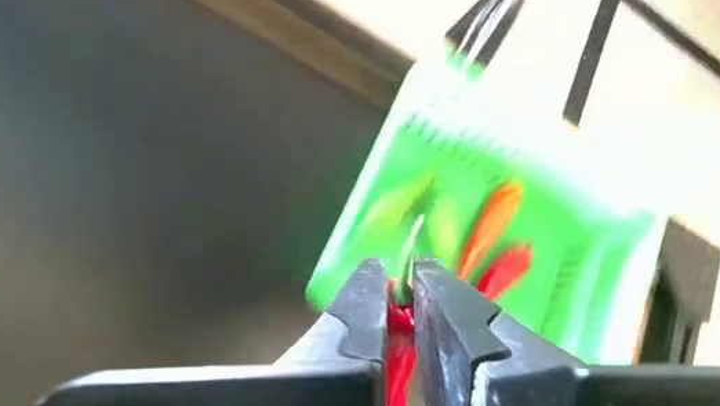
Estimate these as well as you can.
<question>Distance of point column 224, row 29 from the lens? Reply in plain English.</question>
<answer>Maybe 23 cm.</answer>
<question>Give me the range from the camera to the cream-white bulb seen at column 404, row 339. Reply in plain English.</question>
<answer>I don't see the cream-white bulb anywhere in the frame.</answer>
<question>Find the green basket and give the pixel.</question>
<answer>column 506, row 239</answer>
